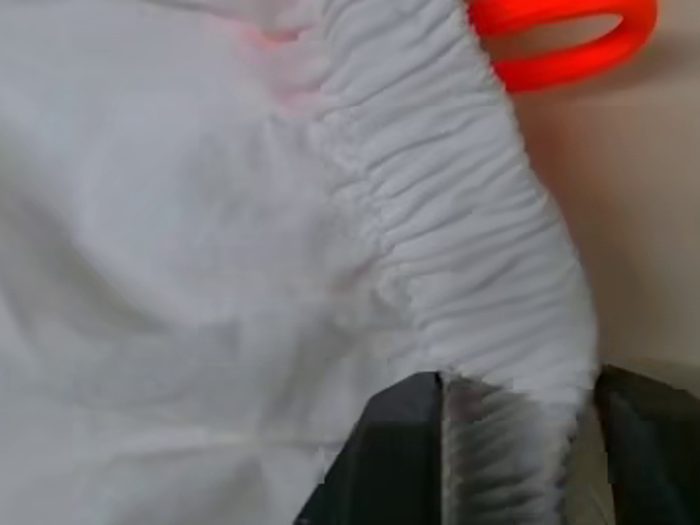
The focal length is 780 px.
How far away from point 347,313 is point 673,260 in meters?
0.043

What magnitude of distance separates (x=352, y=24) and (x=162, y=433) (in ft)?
0.188

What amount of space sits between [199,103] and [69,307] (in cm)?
3.3

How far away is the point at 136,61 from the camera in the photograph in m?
0.112

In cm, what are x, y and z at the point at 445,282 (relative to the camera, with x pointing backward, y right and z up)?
(-8.8, 1.1, -0.2)

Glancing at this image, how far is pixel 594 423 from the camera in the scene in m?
0.085

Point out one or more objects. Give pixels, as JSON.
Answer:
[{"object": "bright orange drawstring", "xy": [559, 10]}]

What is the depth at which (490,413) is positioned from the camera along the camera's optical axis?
0.280 feet

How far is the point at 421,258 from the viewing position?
0.089 metres

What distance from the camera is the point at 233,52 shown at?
10.5cm

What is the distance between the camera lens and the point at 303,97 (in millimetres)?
99

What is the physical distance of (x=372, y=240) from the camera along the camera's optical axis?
0.310ft

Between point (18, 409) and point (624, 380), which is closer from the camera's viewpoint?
point (624, 380)

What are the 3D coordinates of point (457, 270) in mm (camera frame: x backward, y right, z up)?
(-87, 12, -1)

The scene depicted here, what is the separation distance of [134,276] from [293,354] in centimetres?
2.5

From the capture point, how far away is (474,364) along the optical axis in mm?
87
